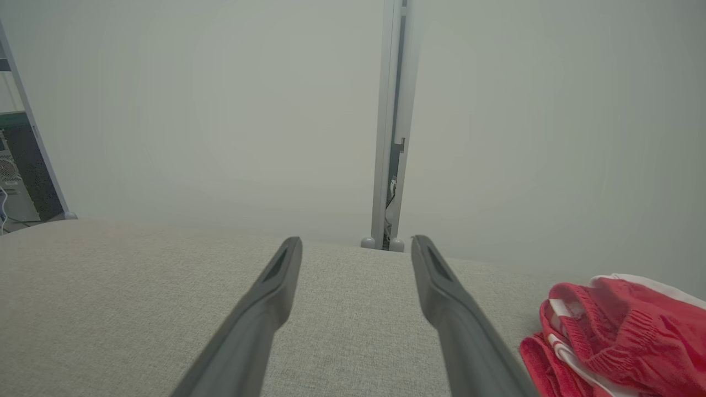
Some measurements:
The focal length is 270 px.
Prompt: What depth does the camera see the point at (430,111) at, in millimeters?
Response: roughly 580 millimeters

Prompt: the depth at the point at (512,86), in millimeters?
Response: roughly 533 millimeters

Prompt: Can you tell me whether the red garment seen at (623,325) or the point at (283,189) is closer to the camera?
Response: the red garment seen at (623,325)

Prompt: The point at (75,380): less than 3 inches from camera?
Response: no

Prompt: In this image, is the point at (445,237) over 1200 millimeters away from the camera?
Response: no

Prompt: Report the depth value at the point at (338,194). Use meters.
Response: roughly 0.681 meters

